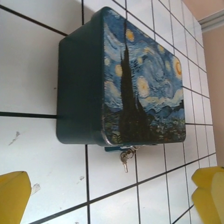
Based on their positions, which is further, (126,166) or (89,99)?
(126,166)

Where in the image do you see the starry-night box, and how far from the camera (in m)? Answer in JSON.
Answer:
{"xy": [137, 79], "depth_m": 0.192}

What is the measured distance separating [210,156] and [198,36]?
1.417ft

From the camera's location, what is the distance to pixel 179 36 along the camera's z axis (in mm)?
520

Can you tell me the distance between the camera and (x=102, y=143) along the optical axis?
0.15 metres

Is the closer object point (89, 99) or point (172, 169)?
point (89, 99)

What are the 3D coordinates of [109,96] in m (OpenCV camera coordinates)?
(-0.002, -0.013, 0.157)

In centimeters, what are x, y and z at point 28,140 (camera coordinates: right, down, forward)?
(-7.9, 2.7, 17.6)

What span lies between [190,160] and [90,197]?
1.106 feet

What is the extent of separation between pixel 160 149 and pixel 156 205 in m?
0.10

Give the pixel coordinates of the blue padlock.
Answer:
[115, 147]

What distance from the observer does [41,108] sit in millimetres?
189

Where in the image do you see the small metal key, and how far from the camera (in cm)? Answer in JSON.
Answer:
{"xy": [125, 160], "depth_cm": 27.5}

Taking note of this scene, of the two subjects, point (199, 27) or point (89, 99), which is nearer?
point (89, 99)

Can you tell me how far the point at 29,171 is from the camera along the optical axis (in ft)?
0.57

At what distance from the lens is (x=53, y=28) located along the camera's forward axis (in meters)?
0.21

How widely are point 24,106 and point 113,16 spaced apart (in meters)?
0.12

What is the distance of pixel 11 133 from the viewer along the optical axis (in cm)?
16.6

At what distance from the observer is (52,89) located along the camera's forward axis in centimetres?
20.1

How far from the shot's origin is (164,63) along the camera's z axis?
0.24 meters
